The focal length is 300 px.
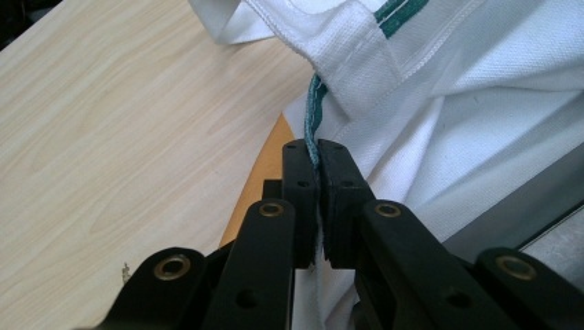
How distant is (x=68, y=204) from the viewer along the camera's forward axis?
20.2 centimetres

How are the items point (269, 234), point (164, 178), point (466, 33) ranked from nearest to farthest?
point (269, 234) → point (466, 33) → point (164, 178)

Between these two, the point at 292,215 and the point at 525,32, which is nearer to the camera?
the point at 292,215

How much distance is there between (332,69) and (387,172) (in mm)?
59

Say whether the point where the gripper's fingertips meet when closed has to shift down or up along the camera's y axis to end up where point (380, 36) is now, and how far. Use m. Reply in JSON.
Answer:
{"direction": "up", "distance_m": 0.039}

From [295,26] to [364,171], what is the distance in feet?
0.21

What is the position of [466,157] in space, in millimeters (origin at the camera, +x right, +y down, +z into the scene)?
(90, -4, 154)

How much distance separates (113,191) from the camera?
0.646 feet

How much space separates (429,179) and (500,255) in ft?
0.33

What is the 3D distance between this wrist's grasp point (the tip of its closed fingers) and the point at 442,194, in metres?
0.08

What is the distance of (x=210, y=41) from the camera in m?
0.20

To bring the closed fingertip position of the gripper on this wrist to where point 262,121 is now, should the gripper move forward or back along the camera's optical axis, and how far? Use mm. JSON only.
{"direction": "forward", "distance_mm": 73}

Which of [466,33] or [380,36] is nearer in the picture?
[380,36]

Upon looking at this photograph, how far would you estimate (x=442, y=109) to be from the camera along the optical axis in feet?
0.52

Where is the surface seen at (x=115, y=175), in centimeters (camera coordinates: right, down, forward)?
(-11.8, 0.7, 19.9)

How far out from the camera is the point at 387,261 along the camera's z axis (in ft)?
0.20

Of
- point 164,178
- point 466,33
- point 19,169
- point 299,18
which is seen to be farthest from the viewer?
point 19,169

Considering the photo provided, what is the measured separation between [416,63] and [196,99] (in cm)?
14.6

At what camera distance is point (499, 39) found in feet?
0.44

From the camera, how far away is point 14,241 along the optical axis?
0.672 ft

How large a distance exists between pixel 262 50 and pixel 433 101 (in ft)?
0.37

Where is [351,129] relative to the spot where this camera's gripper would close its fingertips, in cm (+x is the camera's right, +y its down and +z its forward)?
(1.4, -1.6, 0.9)

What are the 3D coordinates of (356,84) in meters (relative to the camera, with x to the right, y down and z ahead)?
(0.020, -0.025, 0.092)

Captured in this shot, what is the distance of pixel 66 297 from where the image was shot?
18.9cm

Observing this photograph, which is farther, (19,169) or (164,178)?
(19,169)

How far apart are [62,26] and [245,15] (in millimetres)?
156

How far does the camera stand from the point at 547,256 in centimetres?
8.6
